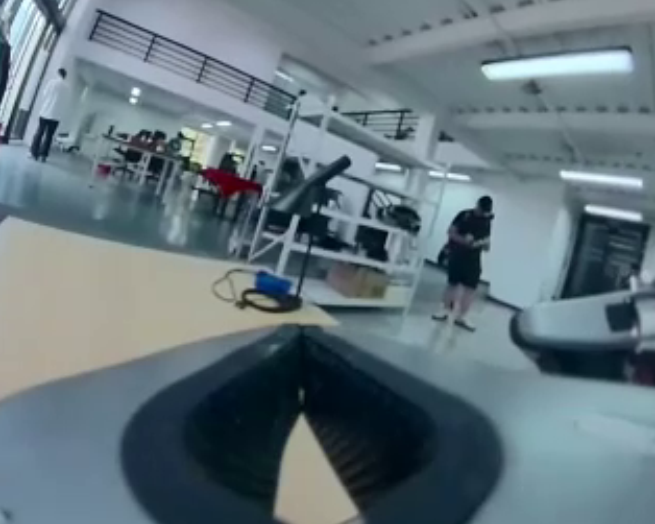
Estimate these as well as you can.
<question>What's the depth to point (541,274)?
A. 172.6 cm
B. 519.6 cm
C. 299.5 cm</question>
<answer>B.</answer>
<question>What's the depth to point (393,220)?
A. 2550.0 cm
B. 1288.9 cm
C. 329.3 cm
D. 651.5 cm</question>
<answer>C.</answer>
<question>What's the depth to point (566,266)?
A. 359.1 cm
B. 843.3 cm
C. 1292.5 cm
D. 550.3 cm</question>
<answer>D.</answer>
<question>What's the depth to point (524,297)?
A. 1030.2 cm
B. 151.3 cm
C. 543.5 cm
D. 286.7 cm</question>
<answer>C.</answer>
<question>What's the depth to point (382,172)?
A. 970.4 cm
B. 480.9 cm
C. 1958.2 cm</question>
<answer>B.</answer>
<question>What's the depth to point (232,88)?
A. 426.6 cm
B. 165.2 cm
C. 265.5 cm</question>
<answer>A.</answer>
